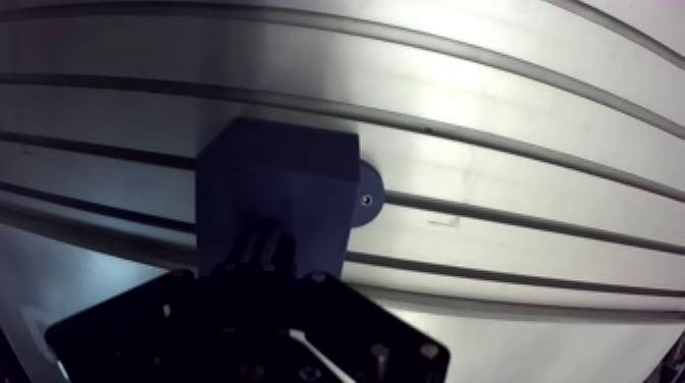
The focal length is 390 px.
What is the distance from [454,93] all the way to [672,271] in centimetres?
29.1

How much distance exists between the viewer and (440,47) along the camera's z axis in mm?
208

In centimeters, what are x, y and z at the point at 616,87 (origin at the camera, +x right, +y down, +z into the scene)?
(18.4, -7.6, 20.3)

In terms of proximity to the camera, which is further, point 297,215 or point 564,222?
point 564,222

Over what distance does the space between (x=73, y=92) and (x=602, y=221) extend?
1.303 feet

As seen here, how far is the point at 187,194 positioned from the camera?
25.1 cm

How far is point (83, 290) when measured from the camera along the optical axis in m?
0.286

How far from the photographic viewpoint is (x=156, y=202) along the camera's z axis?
25.6cm

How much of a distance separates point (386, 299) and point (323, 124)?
0.442 ft

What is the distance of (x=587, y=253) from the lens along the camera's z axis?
0.858ft

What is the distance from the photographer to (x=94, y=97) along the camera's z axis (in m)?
0.220

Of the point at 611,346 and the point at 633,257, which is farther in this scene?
the point at 611,346

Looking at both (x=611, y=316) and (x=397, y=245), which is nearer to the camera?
(x=397, y=245)

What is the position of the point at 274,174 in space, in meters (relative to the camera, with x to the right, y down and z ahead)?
(-0.027, -0.012, 0.167)

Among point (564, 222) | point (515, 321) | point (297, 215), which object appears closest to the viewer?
point (297, 215)

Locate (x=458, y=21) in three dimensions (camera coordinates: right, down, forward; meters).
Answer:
(0.067, -0.101, 0.196)

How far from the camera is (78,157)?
24.1 centimetres

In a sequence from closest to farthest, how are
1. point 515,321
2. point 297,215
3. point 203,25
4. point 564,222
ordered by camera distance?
point 297,215 → point 203,25 → point 564,222 → point 515,321

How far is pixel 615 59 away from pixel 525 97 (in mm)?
74

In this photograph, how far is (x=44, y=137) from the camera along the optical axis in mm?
237

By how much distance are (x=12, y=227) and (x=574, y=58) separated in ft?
1.498

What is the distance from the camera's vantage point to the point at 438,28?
19.8 centimetres

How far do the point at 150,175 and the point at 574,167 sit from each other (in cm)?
29.2
